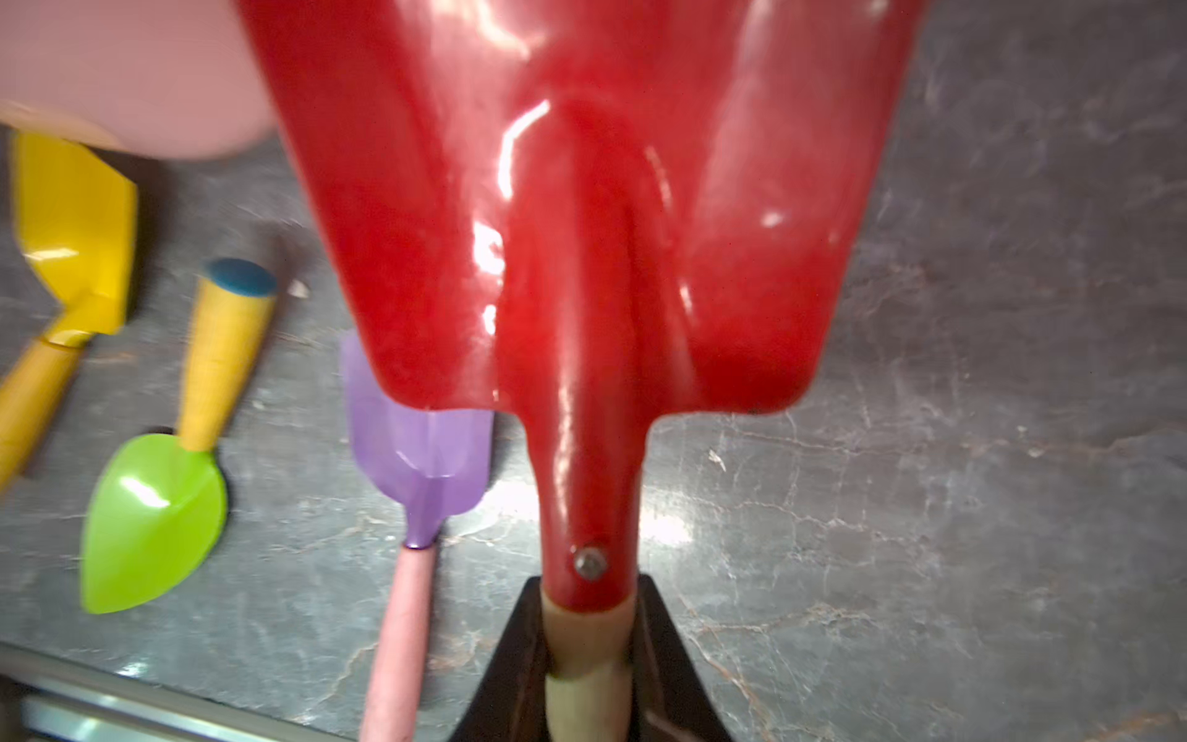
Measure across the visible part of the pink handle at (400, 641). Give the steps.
Real size ≈ 2.3 cm
Edge pixels: (379, 638), (427, 647)
Size in pixels = √((427 - 379)² + (647 - 638)²) = 49 px
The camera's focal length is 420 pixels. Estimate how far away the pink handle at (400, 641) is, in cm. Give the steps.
Distance from the camera = focal length · real size / size in pixels = 420 · 2.3 / 49 = 19.7 cm
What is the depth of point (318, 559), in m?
0.23
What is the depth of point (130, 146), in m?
0.17
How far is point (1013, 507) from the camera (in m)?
0.18
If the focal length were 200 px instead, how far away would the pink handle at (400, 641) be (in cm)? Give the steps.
Distance from the camera = focal length · real size / size in pixels = 200 · 2.3 / 49 = 9.4 cm
